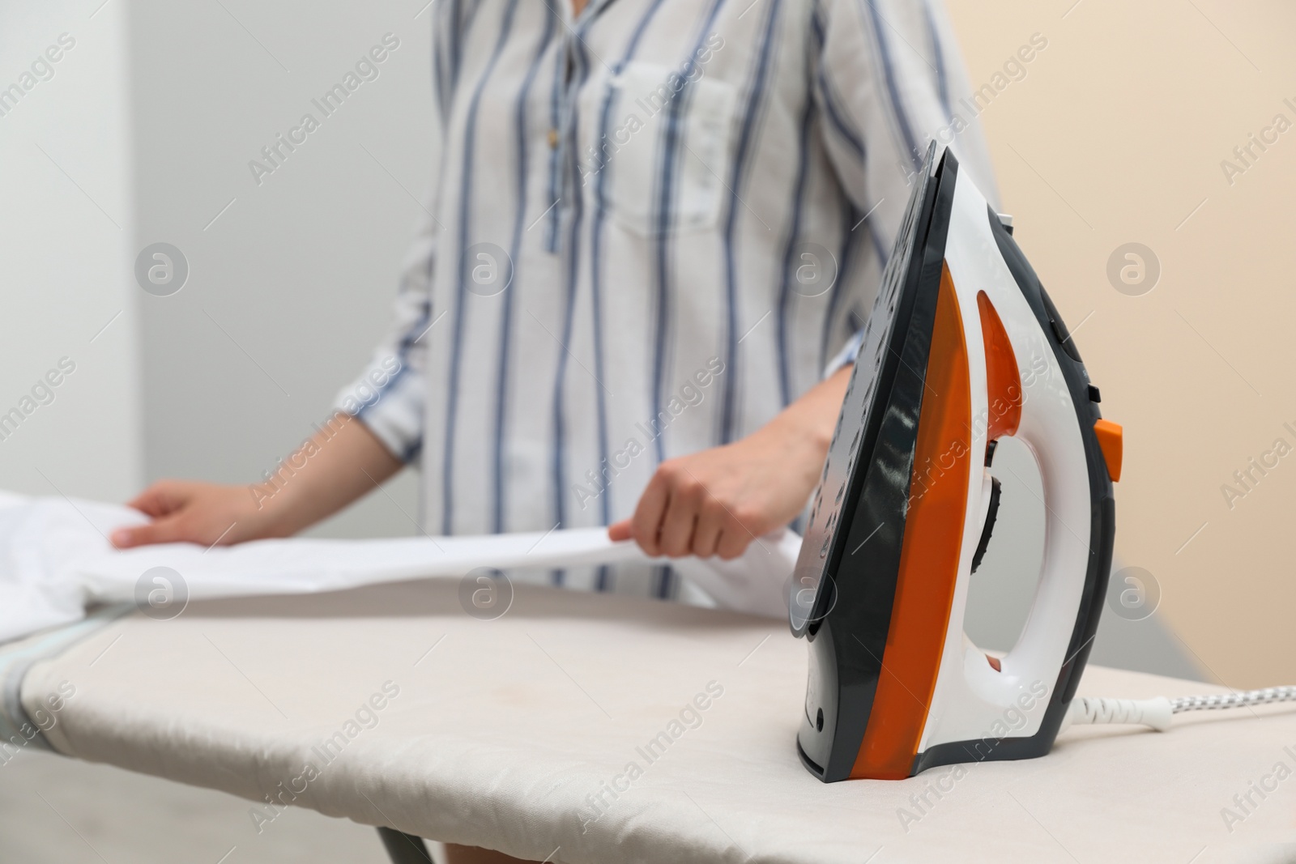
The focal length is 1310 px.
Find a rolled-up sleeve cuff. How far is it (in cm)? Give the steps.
Pixel: (388, 407)
Edges: (366, 368), (418, 460)
Size in pixels = √((418 − 366)² + (460 − 368)²) = 106 px
True size ≈ 8.5 cm
Distance from the camera = focal length × true size ÷ size in pixels = 1310 × 8.5 ÷ 106 = 105.0 cm
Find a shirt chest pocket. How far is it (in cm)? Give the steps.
Pixel: (667, 149)
Edges: (662, 233), (671, 67)
Size in pixels = √((671 − 662)² + (233 − 67)²) = 166 px
True size ≈ 11.9 cm
Distance from the camera = focal length × true size ÷ size in pixels = 1310 × 11.9 ÷ 166 = 93.9 cm
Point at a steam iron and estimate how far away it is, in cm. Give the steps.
Pixel: (944, 507)
Edges: (918, 771), (954, 159)
Size in pixels = √((954 − 918)² + (771 − 159)²) = 613 px
True size ≈ 28.1 cm
Distance from the camera = focal length × true size ÷ size in pixels = 1310 × 28.1 ÷ 613 = 60.1 cm
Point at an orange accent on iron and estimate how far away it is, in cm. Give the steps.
Pixel: (924, 555)
Edges: (893, 776), (948, 267)
Size in pixels = √((948 − 893)² + (776 − 267)²) = 512 px
True size ≈ 23.3 cm
Distance from the camera = focal length × true size ÷ size in pixels = 1310 × 23.3 ÷ 512 = 59.6 cm
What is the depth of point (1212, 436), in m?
1.405
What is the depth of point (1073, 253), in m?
1.428
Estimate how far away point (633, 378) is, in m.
0.953
